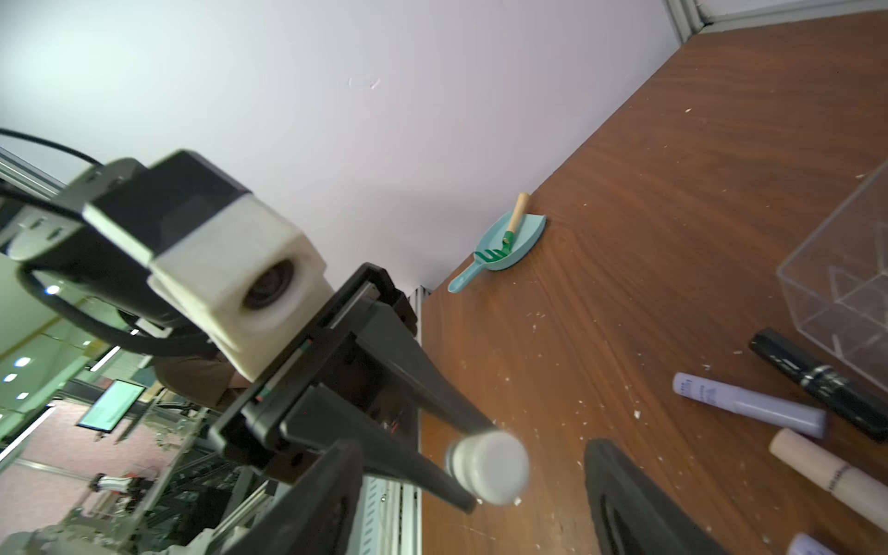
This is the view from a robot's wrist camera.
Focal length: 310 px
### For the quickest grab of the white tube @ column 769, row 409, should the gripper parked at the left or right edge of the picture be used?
Right

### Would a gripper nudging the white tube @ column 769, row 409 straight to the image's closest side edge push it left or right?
Right

